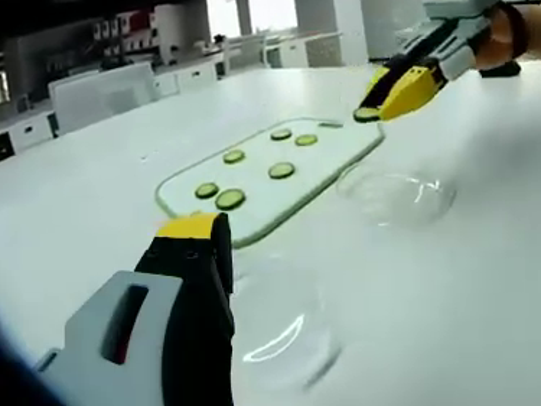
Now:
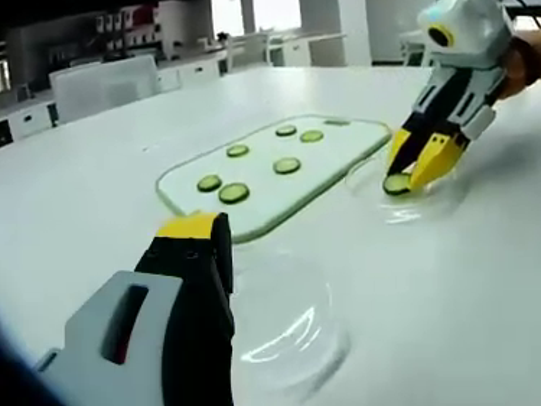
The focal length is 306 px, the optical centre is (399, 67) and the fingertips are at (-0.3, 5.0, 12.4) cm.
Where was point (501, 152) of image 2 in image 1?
[495, 149]
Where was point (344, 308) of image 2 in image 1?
[336, 311]
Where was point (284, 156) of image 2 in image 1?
[279, 161]
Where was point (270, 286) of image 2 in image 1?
[264, 290]
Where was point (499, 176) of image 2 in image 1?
[493, 175]
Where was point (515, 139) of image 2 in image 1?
[509, 134]
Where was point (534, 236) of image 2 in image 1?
[526, 235]
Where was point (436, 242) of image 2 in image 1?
[429, 244]
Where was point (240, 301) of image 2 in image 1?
[239, 303]
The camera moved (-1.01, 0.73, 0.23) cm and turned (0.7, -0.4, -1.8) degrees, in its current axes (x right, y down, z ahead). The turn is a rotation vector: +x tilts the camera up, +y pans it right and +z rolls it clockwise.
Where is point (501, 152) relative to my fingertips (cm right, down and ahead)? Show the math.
Match in image 1: (495, 149)
Lens distortion: small
Without the rotation = (495, 149) rotated by (-0.7, 0.4, 1.8) degrees = (495, 156)
Shift in x = 495 − 501 = -6 px, too small to triangulate
Estimated depth ≈ 32.1 cm
Right of the camera ≈ 11.4 cm
Down from the camera ≈ 9.5 cm
Offset = (right, down, depth) − fingertips = (11.4, 9.5, 32.1) − (-0.3, 5.0, 12.4) = (11.7, 4.5, 19.7) cm
Would closing now pinch that exact spot? no
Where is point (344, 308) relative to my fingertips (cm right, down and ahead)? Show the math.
Match in image 1: (336, 311)
Lens distortion: too large to triangulate
Estimated depth ≈ 13.6 cm
Right of the camera ≈ -3.3 cm
Down from the camera ≈ 14.1 cm
Offset = (right, down, depth) − fingertips = (-3.3, 14.1, 13.6) − (-0.3, 5.0, 12.4) = (-3.0, 9.1, 1.2) cm
Would closing now pinch that exact spot? no
